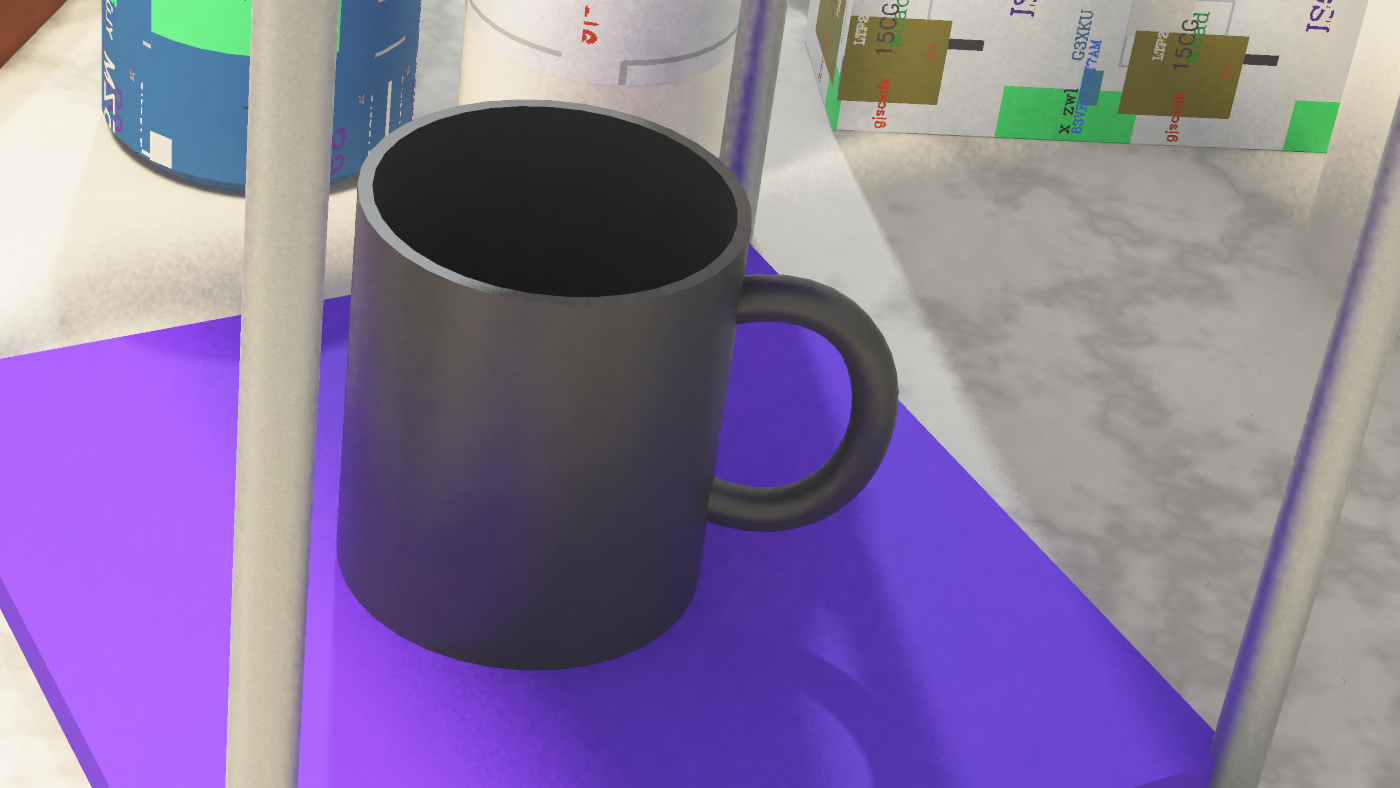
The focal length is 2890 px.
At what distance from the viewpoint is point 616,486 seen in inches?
23.31

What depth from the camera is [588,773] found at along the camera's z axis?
0.590 m

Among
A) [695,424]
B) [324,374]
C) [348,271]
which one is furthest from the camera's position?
[348,271]

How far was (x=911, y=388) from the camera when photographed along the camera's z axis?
738 mm

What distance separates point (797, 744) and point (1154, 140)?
0.315 metres

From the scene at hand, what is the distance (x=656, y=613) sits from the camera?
623 millimetres

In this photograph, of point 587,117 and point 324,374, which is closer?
point 587,117

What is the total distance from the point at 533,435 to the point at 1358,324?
163 mm

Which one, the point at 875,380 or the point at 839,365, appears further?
the point at 839,365

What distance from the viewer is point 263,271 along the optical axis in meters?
0.418

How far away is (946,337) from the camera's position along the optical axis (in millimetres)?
760

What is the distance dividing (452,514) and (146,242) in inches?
7.63

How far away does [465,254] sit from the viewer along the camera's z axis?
642 mm

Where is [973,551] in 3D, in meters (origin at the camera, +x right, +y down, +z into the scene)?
(0.063, 0.036, 0.668)

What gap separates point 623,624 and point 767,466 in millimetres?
83

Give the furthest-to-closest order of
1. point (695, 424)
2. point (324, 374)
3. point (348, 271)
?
point (348, 271), point (324, 374), point (695, 424)

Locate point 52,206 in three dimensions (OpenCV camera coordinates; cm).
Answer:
(-17.0, -4.9, 76.1)

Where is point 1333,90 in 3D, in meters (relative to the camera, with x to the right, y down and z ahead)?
(0.187, -0.090, 0.856)

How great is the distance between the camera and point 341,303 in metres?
0.722

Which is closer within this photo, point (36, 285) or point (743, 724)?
point (743, 724)

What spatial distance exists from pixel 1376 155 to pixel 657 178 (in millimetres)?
240

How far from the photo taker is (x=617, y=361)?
1.880 feet

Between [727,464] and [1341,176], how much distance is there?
213 millimetres
